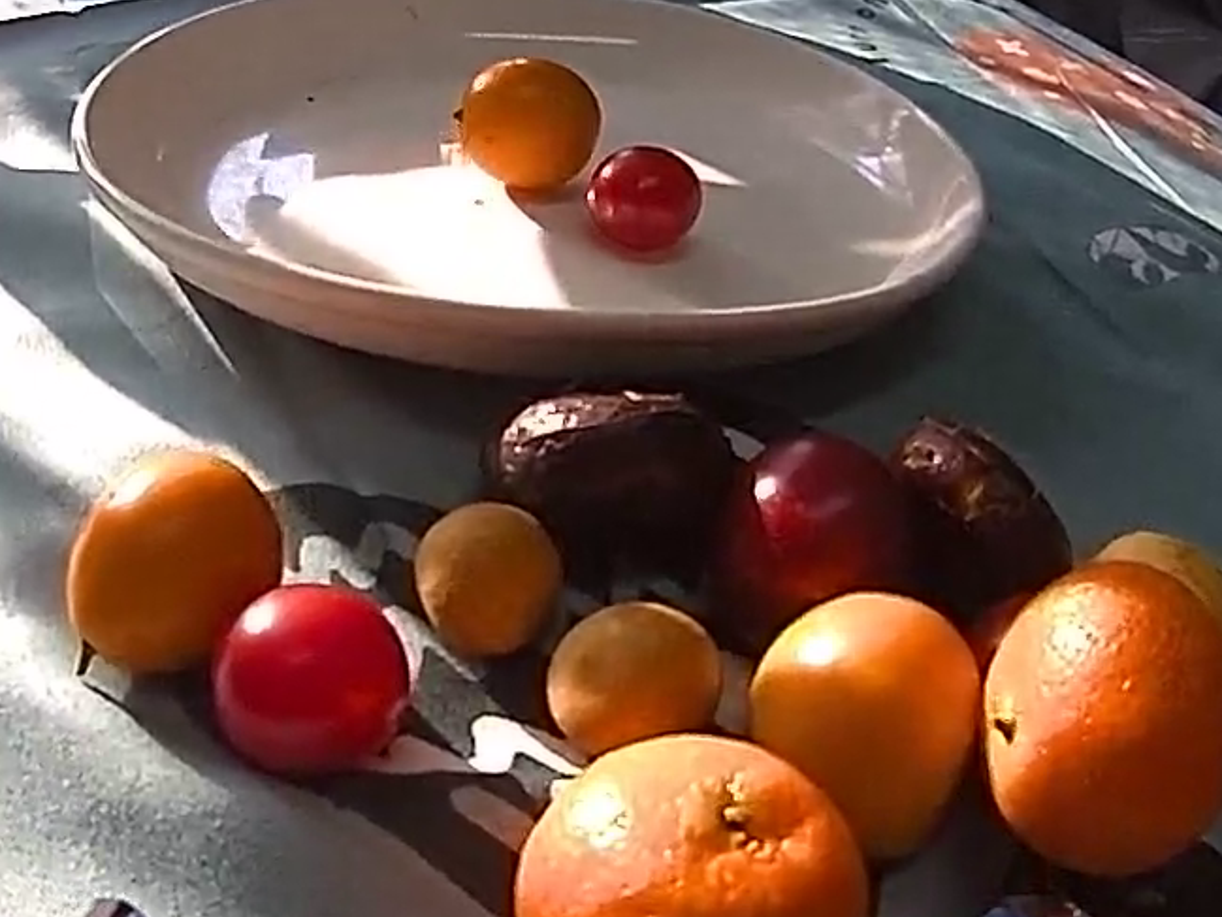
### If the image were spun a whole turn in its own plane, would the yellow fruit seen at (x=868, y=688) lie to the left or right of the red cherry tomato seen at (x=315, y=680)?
Right.

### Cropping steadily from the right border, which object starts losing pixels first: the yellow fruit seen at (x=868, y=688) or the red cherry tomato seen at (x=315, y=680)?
The yellow fruit.

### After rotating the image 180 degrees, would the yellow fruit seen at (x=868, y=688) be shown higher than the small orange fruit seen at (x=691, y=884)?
No.

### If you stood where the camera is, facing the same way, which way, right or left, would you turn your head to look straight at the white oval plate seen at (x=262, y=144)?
Left.

